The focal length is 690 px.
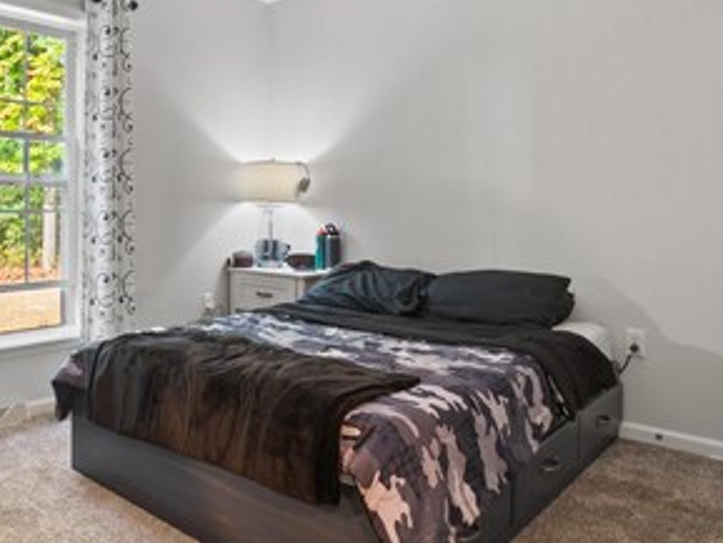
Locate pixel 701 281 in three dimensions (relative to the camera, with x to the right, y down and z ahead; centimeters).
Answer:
(146, 1, 358)

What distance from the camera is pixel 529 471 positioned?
106 inches

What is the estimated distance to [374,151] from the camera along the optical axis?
4431 millimetres

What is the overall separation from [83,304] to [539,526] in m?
2.41

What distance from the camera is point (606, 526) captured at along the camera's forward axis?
109 inches

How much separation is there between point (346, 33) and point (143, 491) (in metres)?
3.16

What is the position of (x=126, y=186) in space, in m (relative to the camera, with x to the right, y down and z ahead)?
(-1.32, -0.47, 3.66)

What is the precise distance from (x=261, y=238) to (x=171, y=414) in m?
2.71

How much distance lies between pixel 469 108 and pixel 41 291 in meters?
2.63

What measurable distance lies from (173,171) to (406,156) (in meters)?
1.43

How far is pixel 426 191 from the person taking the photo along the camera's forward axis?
426 centimetres

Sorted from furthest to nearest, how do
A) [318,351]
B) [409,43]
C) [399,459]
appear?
[409,43] > [318,351] > [399,459]

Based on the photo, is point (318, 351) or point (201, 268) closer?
point (318, 351)

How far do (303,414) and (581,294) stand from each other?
2.19 meters

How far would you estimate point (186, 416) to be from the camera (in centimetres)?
228

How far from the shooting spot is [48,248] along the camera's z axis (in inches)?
141

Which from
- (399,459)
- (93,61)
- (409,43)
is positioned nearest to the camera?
(399,459)

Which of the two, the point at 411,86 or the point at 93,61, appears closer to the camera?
the point at 93,61

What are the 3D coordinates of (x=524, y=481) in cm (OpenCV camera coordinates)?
(51, 70, 266)

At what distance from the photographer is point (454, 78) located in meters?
4.11

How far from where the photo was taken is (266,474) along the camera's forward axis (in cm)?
207

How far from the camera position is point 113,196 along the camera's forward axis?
359cm

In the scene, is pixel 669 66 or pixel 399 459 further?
pixel 669 66
